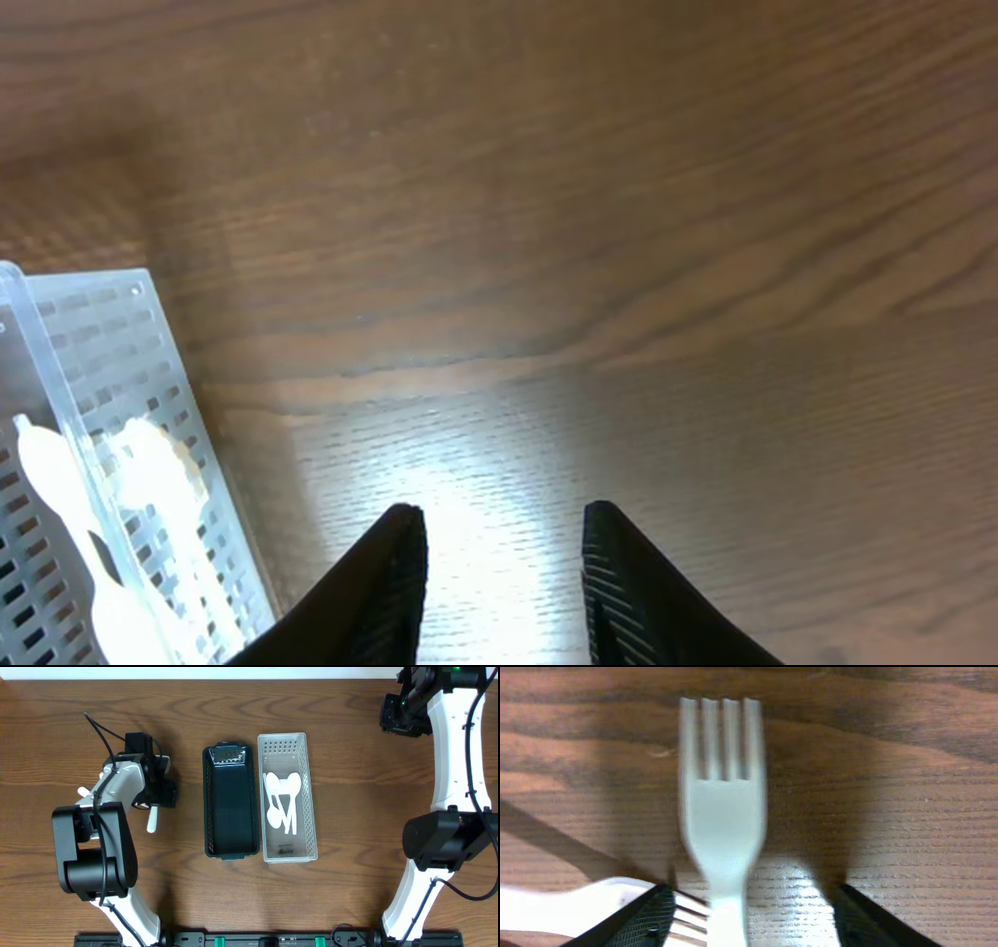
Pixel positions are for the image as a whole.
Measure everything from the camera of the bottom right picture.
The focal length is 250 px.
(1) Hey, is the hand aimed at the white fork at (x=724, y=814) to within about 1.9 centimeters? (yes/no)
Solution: No
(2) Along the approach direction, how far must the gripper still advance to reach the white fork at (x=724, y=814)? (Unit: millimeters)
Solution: 6
